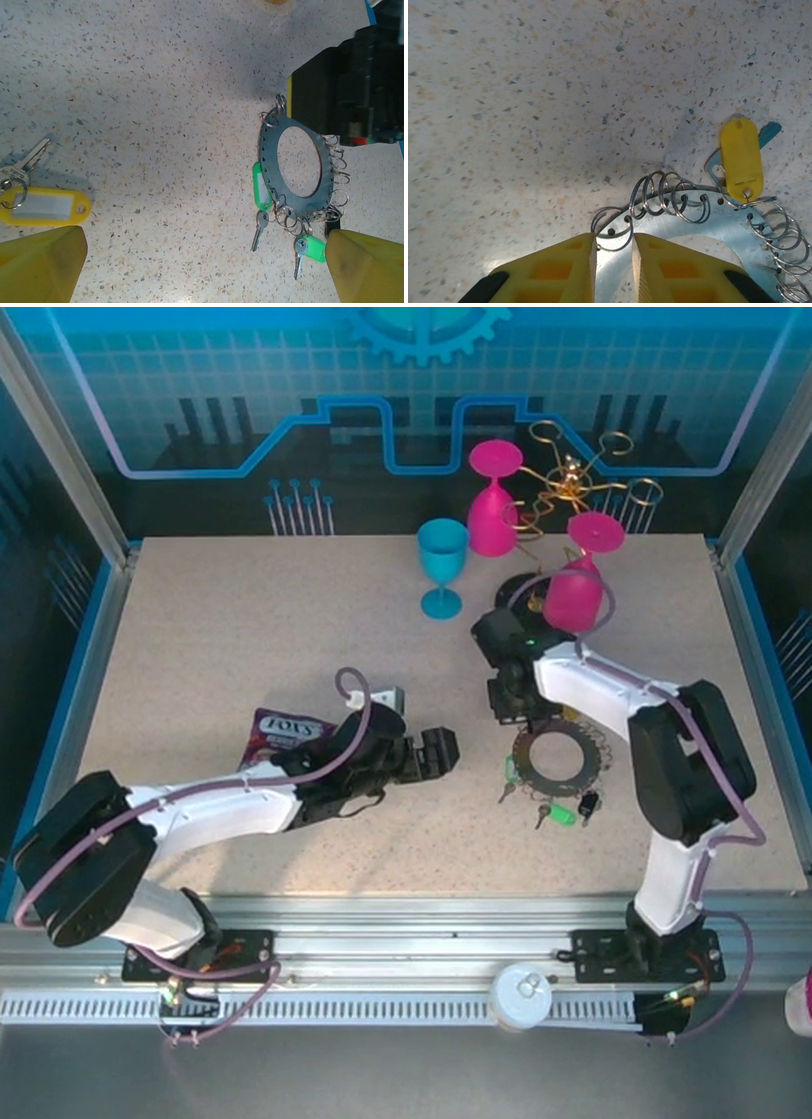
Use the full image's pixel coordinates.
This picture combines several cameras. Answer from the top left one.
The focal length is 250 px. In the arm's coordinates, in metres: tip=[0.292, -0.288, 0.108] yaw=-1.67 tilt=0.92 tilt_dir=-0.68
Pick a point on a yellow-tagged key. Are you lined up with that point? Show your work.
Yellow-tagged key: at (45, 207)
Going straight down, the gripper lands at: (124, 229)
Gap right in the picture ≈ -0.050 m
Gap up in the picture ≈ 0.014 m
Picture right, in the arm's axes = (cos(yaw), sin(yaw)) = (cos(-1.67), sin(-1.67)) = (-0.099, -0.995)
Picture up, in the arm's axes = (-sin(yaw), cos(yaw)) = (0.995, -0.099)
Move = gap right × picture right + gap up × picture up = -0.050 × (-0.099, -0.995) + 0.014 × (0.995, -0.099) = (0.019, 0.048) m
Target = tip + move = (0.292, -0.288) + (0.019, 0.048) = (0.311, -0.240) m
Length of the move = √(0.019² + 0.048²) = 0.052 m
Lined up (within 0.02 m)? 0.052 ≥ 0.02, so no
